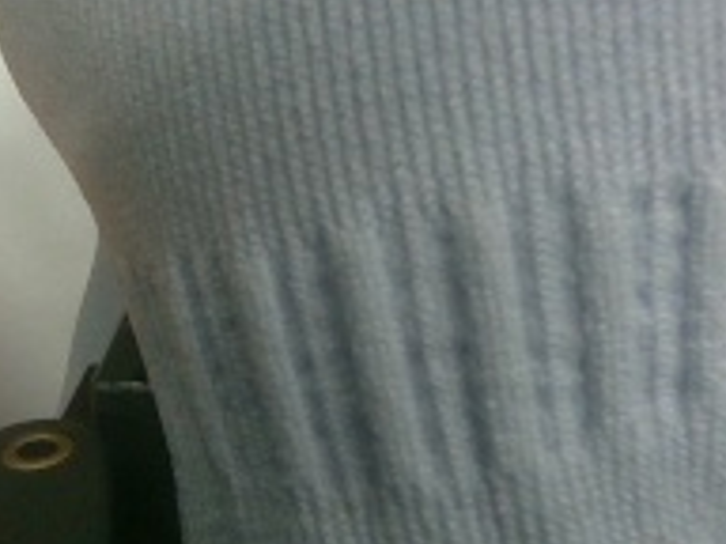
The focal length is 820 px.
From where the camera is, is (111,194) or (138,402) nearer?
(111,194)

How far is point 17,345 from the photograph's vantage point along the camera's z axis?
9.04 inches

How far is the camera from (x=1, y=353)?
0.748 ft

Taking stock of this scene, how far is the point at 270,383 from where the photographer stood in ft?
0.20

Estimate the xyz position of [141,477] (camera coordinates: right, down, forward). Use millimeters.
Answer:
(-21, 20, 76)

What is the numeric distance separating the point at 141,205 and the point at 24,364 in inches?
7.47

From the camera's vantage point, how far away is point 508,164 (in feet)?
0.18

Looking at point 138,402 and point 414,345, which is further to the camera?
point 138,402

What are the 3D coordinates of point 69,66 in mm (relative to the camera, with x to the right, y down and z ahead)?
(-22, -15, 58)

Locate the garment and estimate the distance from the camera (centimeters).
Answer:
(504,255), 5.7 centimeters

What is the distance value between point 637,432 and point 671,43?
0.03m

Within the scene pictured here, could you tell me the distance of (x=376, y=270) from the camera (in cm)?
5.7

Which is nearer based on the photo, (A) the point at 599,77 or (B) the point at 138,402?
(A) the point at 599,77

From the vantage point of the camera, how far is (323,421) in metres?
0.06

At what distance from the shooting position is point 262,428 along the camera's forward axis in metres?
0.06

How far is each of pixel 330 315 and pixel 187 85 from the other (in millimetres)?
19

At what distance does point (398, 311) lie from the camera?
0.06m

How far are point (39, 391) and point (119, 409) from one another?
6.33 inches
